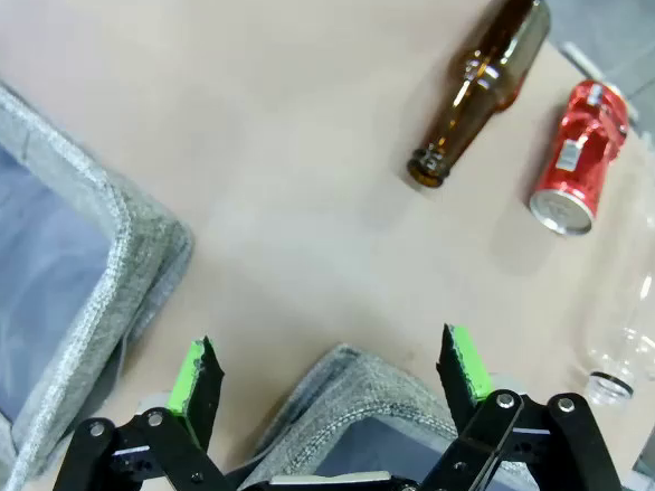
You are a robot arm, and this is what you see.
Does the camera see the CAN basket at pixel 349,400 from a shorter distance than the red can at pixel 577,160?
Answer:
Yes.
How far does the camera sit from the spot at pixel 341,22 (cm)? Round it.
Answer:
It's 27 centimeters away.
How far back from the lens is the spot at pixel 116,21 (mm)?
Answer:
248 millimeters, roughly.
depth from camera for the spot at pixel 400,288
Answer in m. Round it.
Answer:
The spot at pixel 400,288 sits about 0.26 meters away.
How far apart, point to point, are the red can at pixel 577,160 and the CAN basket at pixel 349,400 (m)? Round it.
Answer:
Roughly 0.23 meters.
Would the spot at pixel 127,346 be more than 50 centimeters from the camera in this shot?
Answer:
No.
